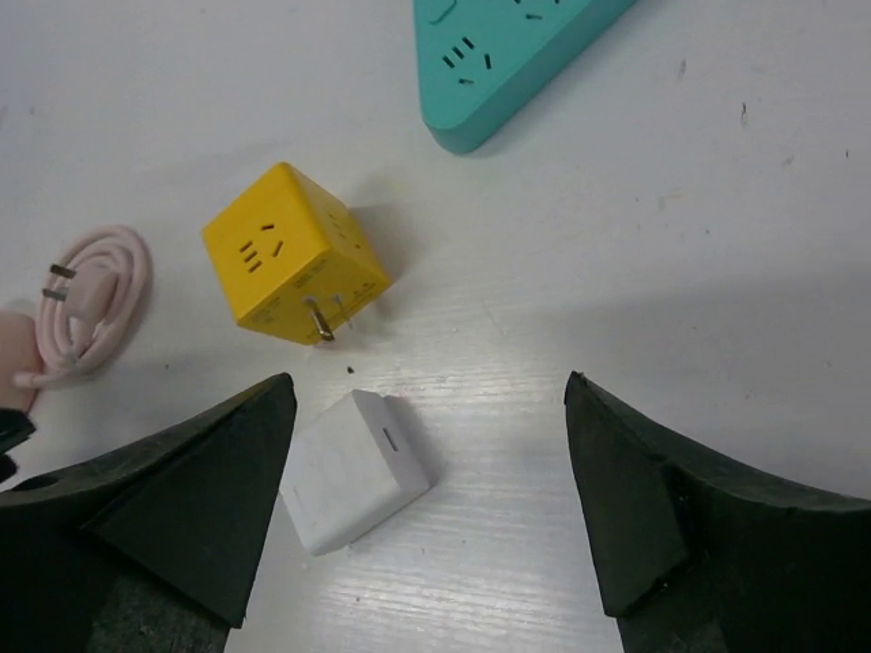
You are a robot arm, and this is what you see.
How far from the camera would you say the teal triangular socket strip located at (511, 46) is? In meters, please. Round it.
0.25 m.

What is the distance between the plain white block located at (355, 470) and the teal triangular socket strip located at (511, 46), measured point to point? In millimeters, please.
205 mm.

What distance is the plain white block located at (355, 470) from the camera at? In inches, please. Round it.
9 in.

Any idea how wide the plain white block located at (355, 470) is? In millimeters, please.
62 mm.

